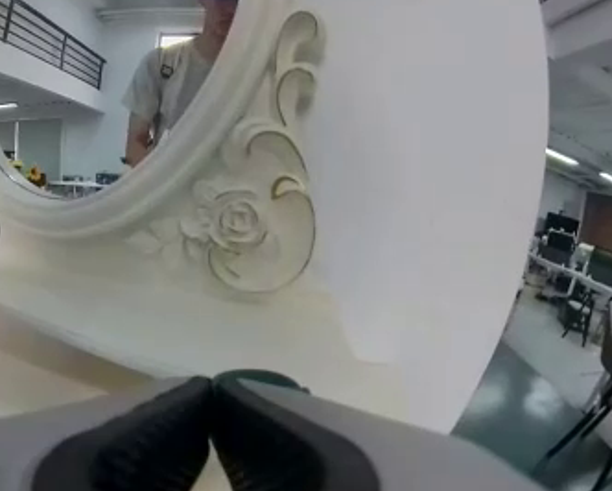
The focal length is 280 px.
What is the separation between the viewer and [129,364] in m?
0.176

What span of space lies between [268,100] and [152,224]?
0.601ft

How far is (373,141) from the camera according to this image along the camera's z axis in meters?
0.298

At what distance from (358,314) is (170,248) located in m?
0.236

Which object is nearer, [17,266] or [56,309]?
[56,309]

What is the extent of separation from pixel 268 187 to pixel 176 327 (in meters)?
0.169

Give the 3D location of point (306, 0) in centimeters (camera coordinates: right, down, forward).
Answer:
(1.9, -25.5, 24.6)

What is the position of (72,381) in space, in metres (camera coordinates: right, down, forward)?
(-0.242, 0.155, 0.214)

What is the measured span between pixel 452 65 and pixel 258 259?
1.066 ft

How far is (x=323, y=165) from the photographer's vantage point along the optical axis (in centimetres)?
29.1

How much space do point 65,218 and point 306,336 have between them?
0.306 metres

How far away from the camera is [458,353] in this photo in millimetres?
409

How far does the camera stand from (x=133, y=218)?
0.851 feet

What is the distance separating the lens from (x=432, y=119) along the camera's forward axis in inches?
12.23

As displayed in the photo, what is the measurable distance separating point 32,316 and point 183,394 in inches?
8.49

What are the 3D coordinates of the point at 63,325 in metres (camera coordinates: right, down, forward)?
(-0.205, 0.074, 0.176)

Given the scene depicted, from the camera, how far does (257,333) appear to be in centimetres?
26.6

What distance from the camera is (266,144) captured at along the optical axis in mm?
269

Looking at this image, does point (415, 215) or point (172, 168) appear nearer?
point (172, 168)

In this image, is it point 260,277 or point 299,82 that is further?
point 260,277

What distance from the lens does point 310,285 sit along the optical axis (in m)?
0.316
